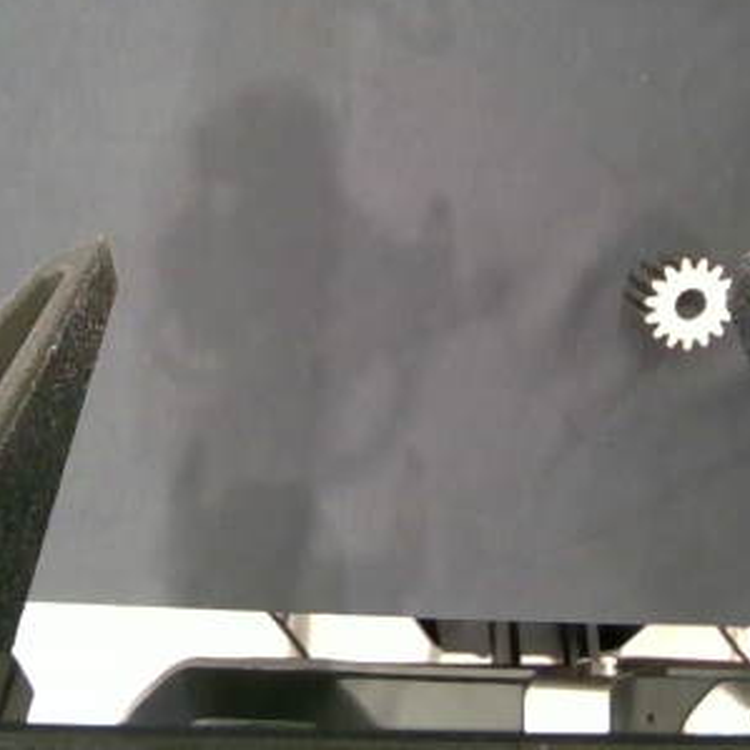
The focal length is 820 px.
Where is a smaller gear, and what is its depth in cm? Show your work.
Pixel: (676, 294)
Endpoints: (678, 259), (678, 347)
Size in the image = 347 − 259 = 88 px
Real size ≈ 4.0 cm
Distance = focal length × real size ÷ size in the image = 820 × 4.0 ÷ 88 = 37.3 cm
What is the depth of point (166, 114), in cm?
35.3
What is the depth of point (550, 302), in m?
0.386
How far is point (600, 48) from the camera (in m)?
0.361
